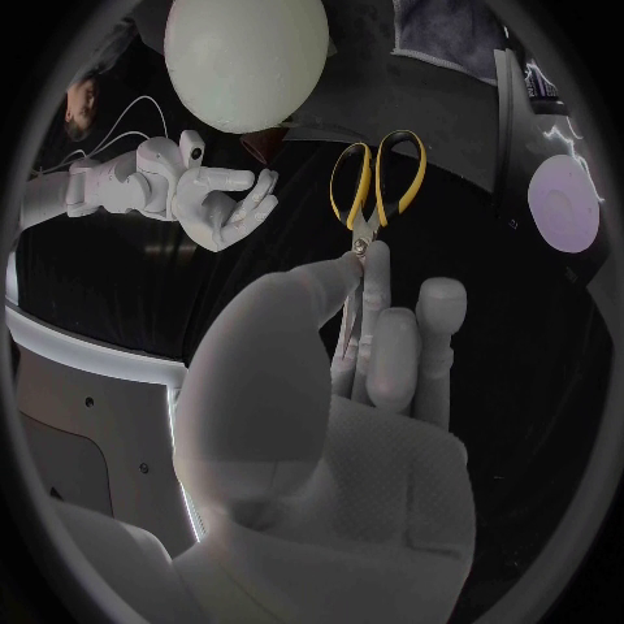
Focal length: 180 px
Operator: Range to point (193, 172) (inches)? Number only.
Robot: 6.0
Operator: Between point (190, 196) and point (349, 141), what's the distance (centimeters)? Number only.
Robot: 29.8
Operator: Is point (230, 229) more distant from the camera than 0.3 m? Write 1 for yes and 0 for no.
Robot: 0
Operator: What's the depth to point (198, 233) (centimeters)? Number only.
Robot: 20.0
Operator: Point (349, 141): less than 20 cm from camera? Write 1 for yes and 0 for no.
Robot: 0
